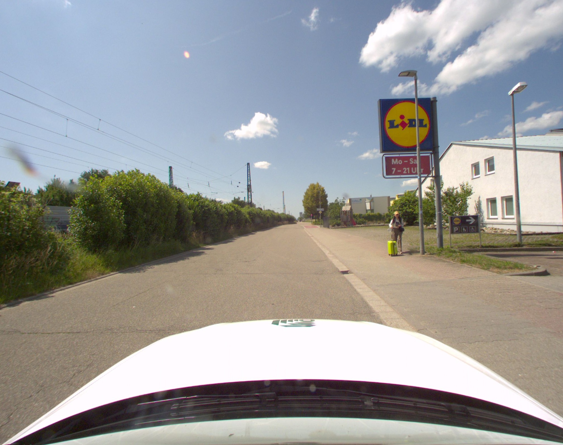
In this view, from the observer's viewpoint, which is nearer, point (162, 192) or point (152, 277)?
point (152, 277)

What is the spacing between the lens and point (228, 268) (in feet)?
28.1

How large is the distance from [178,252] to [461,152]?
22322 mm

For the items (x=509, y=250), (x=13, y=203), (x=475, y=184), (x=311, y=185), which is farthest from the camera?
(x=311, y=185)

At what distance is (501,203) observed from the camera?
16421mm

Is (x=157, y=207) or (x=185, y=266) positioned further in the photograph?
(x=157, y=207)

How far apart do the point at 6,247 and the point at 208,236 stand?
12.3 m

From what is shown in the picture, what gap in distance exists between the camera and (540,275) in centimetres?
560

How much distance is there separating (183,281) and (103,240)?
14.5 ft

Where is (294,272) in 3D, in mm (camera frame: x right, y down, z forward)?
(367, 1417, 7521)

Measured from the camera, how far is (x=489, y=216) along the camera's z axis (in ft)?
58.5

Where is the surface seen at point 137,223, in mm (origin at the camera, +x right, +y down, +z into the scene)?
(-5733, 38, 10723)

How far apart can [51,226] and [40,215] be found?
486 millimetres

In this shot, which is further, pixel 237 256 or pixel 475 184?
pixel 475 184

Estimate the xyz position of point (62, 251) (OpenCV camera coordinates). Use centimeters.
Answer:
(-646, 84, 801)

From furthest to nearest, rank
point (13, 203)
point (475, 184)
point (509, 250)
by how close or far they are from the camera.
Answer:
1. point (475, 184)
2. point (509, 250)
3. point (13, 203)

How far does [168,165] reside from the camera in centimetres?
5287

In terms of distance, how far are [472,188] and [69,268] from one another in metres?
23.8

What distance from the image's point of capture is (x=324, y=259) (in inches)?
391

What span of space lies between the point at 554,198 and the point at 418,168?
30.5 feet

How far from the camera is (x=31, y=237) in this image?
7084 millimetres

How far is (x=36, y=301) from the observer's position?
209 inches

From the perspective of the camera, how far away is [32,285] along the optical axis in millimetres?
5923
